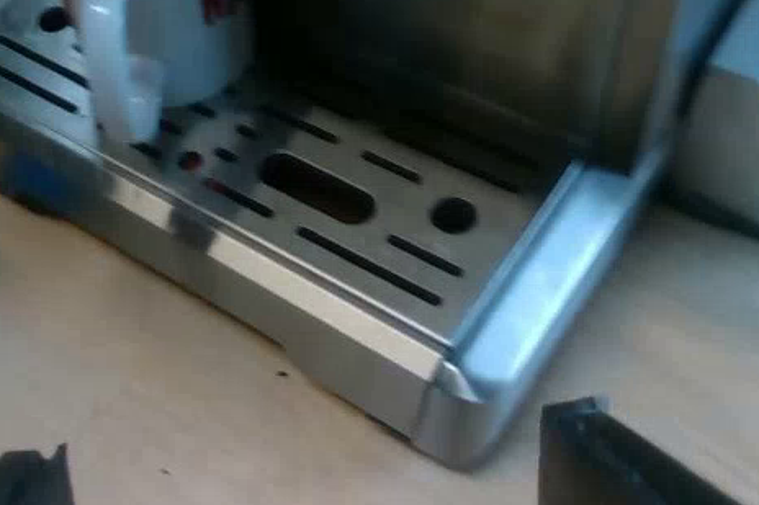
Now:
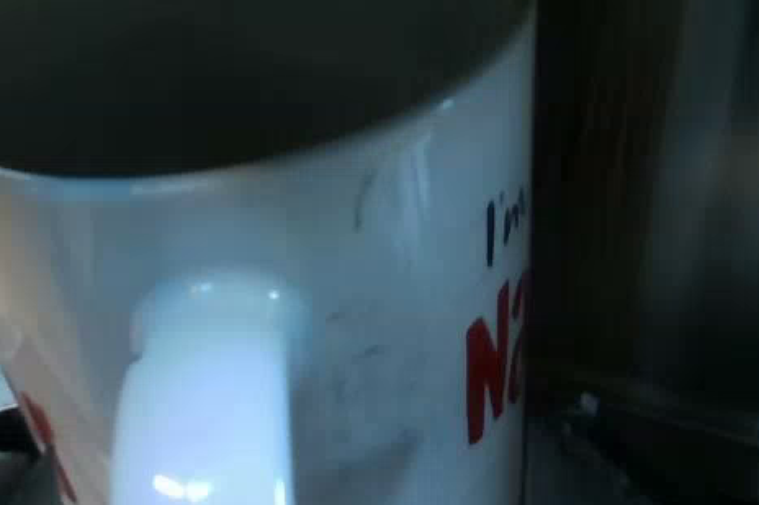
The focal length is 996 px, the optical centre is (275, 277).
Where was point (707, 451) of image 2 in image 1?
[327, 54]
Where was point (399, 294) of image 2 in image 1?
out of view
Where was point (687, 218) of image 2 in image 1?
out of view
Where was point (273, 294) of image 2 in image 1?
out of view
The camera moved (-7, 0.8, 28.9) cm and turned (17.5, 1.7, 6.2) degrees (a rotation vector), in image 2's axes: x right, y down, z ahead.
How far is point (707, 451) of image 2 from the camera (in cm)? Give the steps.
Match in image 1: (327, 54)
Lens distortion: small
Corrected for the turn = (327, 54) rotated by (-17.5, -1.7, -6.2) degrees = (289, 359)
Parallax in x = 289 - 707 = -418 px
Pixels from centre = 289 - 275 = 14 px
Depth = (focal length * move right - pixels from centre * move ahead) / parallax = (996 * (-7) - 14 * 28.9) / (-418) = (-6972 - 404.6) / (-418) = -7376.6 / (-418) = 17.6 cm
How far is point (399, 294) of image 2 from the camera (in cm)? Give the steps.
Match in image 1: out of view, so can't triangulate
Depth ≈ 11.4 cm
